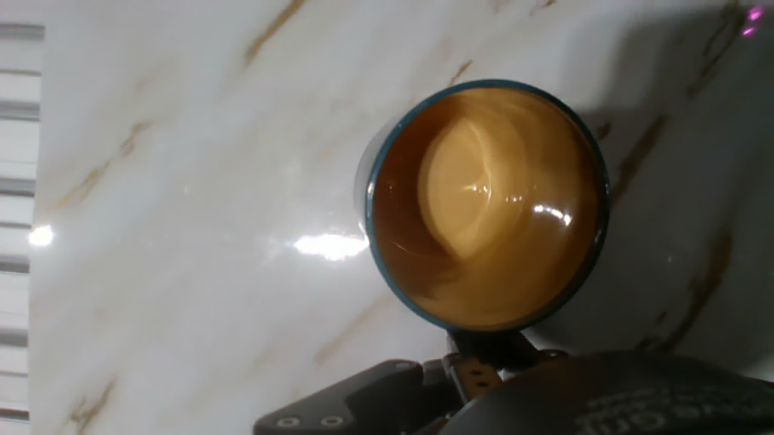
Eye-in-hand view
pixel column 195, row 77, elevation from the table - 0.0 centimeters.
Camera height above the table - 30.7 centimeters.
